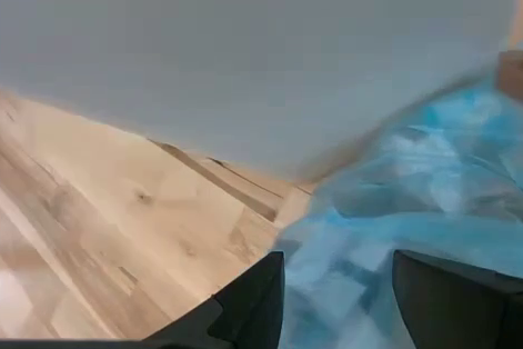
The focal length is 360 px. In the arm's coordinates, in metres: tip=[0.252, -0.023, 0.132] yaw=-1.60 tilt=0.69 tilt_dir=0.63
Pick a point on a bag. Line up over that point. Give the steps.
Bag: pixel (501, 183)
Where the gripper would land: (419, 262)
Offset right in the picture ~ 0.049 m
Offset up in the picture ~ 0.040 m
Picture right, in the arm's axes = (cos(yaw), sin(yaw)) = (cos(-1.60), sin(-1.60)) = (-0.029, -1.000)
Picture up, in the arm's axes = (-sin(yaw), cos(yaw)) = (1.000, -0.029)
Move = offset right * picture right + offset up * picture up = 0.049 * (-0.029, -1.000) + 0.040 * (1.000, -0.029) = (0.039, -0.050) m
Target = tip + move = (0.252, -0.023) + (0.039, -0.050) = (0.291, -0.073) m
Length of the move = sqrt(0.039**2 + (-0.050)**2) = 0.063 m
Lined up already (within 0.02 m)? 0.063 >= 0.02, so no
